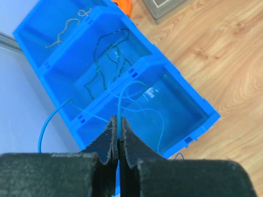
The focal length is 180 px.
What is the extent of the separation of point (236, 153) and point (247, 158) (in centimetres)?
2.0

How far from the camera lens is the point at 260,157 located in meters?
0.344

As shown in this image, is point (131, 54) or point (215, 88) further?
point (131, 54)

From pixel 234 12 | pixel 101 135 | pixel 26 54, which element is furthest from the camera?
pixel 26 54

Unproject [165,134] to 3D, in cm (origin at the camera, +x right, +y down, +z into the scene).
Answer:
(7.5, 8.0, 39.8)

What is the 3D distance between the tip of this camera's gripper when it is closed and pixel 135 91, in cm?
23.9

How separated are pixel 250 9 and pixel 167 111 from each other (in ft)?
0.878

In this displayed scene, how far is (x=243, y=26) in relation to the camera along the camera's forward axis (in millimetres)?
375

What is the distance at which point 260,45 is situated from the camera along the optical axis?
362 millimetres

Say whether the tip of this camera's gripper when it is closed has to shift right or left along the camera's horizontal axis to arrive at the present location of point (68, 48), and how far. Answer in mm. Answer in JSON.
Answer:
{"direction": "left", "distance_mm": 126}

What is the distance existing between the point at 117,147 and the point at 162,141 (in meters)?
0.326

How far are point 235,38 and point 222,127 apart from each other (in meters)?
0.184

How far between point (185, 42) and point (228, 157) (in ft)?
0.845

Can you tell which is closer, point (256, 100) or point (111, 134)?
point (111, 134)

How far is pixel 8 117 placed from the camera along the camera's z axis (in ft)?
1.123

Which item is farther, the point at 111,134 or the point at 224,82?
the point at 224,82

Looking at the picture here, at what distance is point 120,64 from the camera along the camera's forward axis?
45.1 cm

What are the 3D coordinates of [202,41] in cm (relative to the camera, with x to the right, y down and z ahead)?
(15.3, -12.4, 39.7)

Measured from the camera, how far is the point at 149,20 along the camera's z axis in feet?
1.441

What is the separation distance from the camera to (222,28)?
1.268 feet

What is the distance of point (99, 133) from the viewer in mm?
418

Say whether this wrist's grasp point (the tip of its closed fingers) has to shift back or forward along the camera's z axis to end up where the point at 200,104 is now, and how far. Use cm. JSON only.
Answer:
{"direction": "forward", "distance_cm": 18.4}

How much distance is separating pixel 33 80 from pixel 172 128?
41.5 cm

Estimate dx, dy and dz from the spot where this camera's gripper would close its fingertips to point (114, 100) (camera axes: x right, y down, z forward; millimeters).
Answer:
(-22, -15, 191)

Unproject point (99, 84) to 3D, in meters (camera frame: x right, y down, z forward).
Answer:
(-0.086, -0.038, 0.464)

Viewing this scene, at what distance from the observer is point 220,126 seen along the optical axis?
1.209 feet

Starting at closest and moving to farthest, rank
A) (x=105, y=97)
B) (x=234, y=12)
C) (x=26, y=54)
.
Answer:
(x=105, y=97)
(x=234, y=12)
(x=26, y=54)
